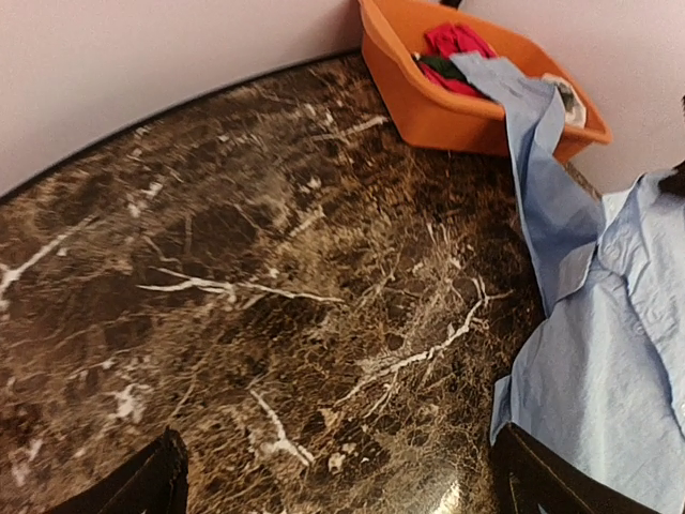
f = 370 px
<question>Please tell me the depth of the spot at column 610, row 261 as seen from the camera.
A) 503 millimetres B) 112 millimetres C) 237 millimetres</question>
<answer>C) 237 millimetres</answer>
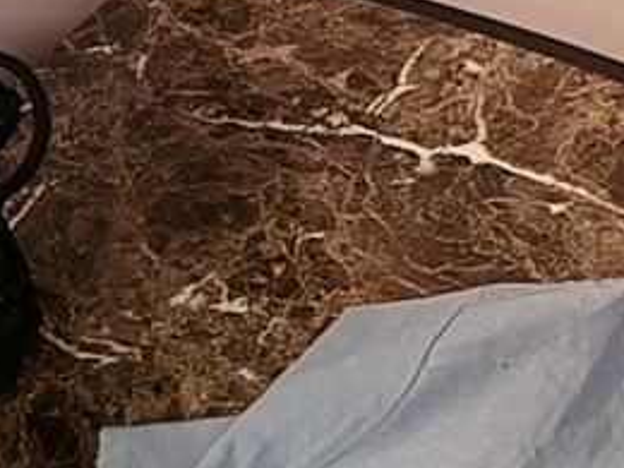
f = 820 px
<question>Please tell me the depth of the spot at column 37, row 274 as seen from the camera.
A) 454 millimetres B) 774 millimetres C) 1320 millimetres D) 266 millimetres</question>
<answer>A) 454 millimetres</answer>
